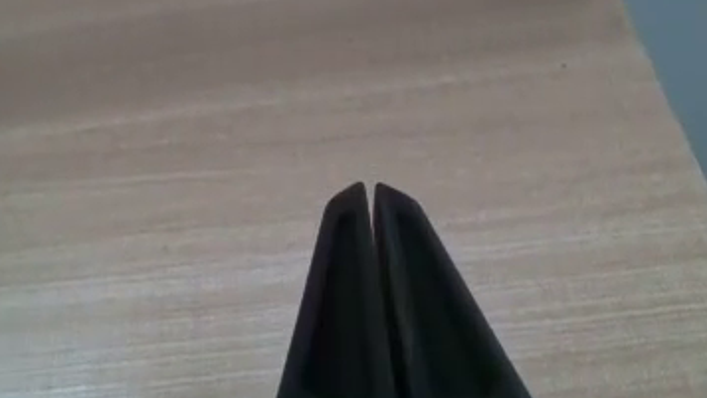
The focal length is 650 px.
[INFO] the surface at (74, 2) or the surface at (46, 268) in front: The surface at (46, 268).
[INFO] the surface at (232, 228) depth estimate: 0.399 m.
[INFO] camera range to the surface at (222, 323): 0.366 m.
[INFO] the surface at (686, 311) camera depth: 0.376 m.
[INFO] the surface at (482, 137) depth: 0.439 m.
